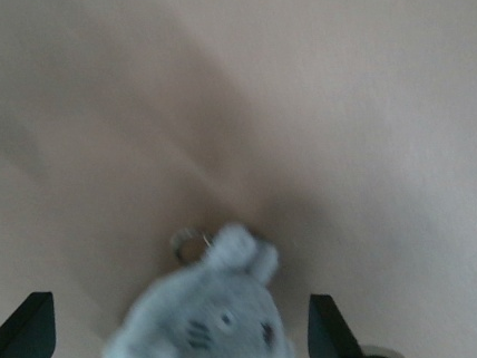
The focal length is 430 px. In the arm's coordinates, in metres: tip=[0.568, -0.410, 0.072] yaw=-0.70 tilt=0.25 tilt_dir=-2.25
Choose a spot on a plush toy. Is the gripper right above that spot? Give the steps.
Plush toy: at (201, 348)
Where the gripper would land: (188, 225)
Error right in the image ≈ 0.006 m
Error up in the image ≈ -0.027 m
Image right, in the arm's axes = (cos(yaw), sin(yaw)) = (cos(-0.70), sin(-0.70)) = (0.765, -0.644)
Image up, in the arm's axes = (-sin(yaw), cos(yaw)) = (0.644, 0.765)
Move = error right × image right + error up × image up = 0.006 × (0.765, -0.644) + (-0.027) × (0.644, 0.765) = (-0.013, -0.025) m
Target = tip + move = (0.568, -0.410) + (-0.013, -0.025) = (0.555, -0.435) m
Length of the move = √((-0.013)² + (-0.025)²) = 0.028 m
Lined up (within 0.02 m)? 0.028 ≥ 0.02, so no
